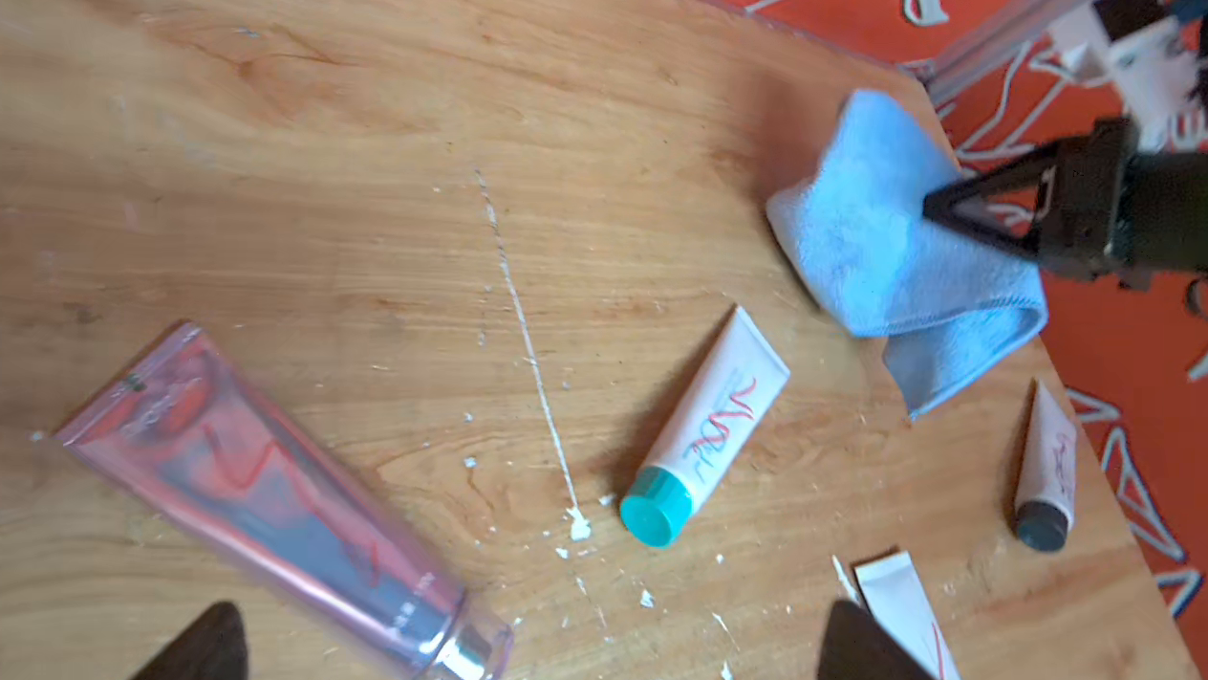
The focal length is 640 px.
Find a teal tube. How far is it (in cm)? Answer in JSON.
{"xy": [711, 428], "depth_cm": 31.7}
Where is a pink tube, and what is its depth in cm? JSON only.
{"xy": [289, 508], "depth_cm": 21.5}
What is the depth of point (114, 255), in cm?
23.7
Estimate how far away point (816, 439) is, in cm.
39.2
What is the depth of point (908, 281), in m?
0.415
